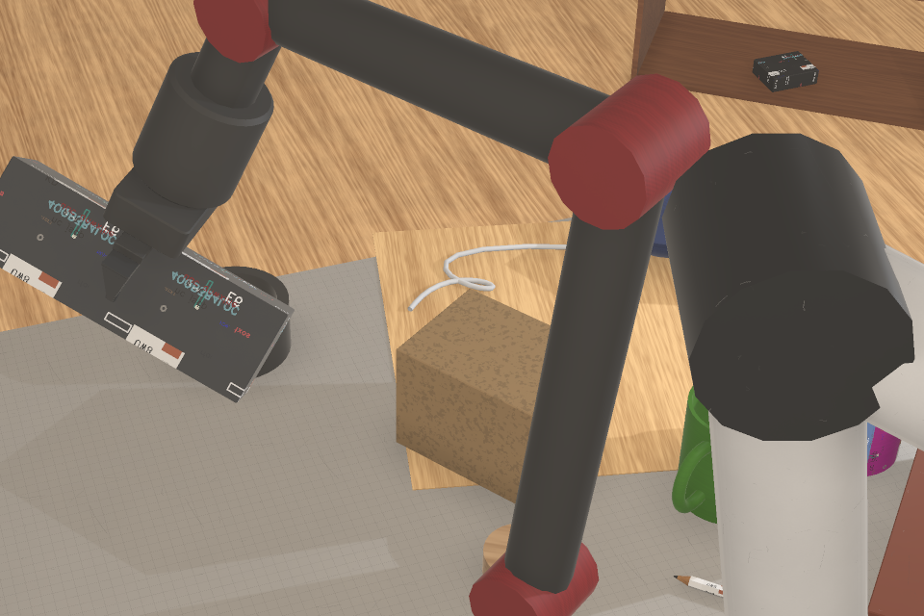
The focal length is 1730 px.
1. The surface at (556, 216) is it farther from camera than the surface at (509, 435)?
yes
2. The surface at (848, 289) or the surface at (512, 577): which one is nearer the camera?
the surface at (848, 289)
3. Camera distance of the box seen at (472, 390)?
approximately 4.2 ft
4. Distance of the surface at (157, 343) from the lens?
approximately 3.9 ft
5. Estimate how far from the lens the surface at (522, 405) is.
approximately 4.2 ft
